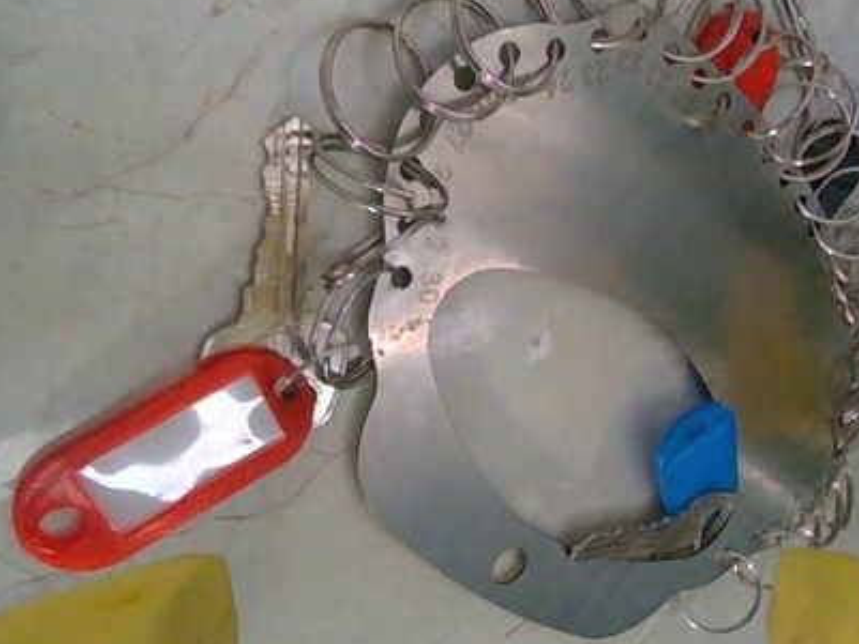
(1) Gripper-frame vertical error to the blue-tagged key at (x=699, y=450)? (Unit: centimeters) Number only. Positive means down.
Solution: 5.4
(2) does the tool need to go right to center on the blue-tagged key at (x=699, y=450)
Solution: yep
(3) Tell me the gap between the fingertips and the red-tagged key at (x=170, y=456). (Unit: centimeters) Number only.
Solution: 6.7
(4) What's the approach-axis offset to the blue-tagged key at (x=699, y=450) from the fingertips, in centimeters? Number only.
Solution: 9.5
